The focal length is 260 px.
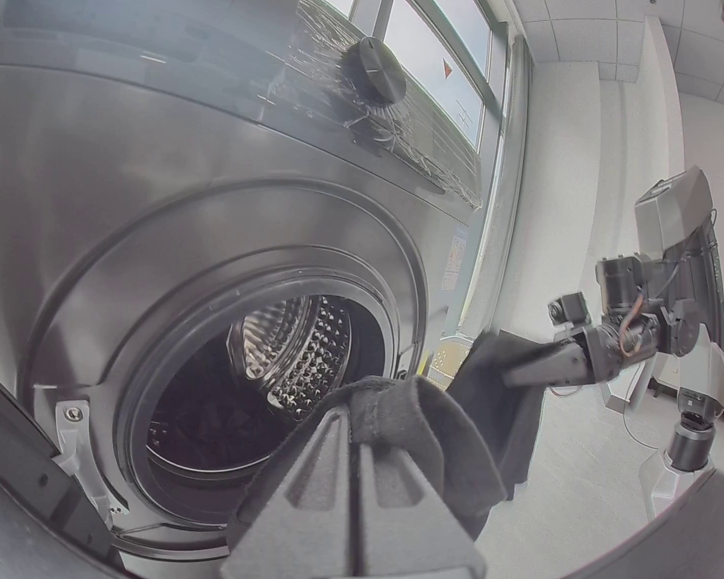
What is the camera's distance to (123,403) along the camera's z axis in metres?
0.121

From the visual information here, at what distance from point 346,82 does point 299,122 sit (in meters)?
0.051

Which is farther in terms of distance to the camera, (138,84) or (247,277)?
(247,277)

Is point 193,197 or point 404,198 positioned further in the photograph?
point 404,198

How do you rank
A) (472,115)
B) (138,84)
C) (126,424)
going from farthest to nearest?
1. (472,115)
2. (126,424)
3. (138,84)

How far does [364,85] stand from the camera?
0.541ft

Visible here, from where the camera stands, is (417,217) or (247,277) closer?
(247,277)

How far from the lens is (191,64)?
88 mm

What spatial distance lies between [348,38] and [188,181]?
6.48 inches

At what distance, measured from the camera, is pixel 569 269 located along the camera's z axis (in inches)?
72.78

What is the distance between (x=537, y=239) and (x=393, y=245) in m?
2.302

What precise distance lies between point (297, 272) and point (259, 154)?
89 mm

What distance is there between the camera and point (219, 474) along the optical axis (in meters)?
0.275

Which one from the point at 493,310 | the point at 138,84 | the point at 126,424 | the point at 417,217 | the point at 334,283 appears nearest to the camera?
the point at 138,84

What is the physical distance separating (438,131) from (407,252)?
14.8 cm

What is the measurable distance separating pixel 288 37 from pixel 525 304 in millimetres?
2500

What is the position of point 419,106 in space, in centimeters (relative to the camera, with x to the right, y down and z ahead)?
(6.2, -18.8, 23.0)

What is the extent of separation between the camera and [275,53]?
110mm

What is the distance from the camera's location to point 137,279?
11.5cm

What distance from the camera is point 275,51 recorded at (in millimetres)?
110

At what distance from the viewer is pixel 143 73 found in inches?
2.93

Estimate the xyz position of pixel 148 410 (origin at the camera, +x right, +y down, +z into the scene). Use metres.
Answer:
(-0.141, 0.084, 0.135)

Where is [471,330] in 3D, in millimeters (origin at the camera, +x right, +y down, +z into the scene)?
(928, 357, 2142)
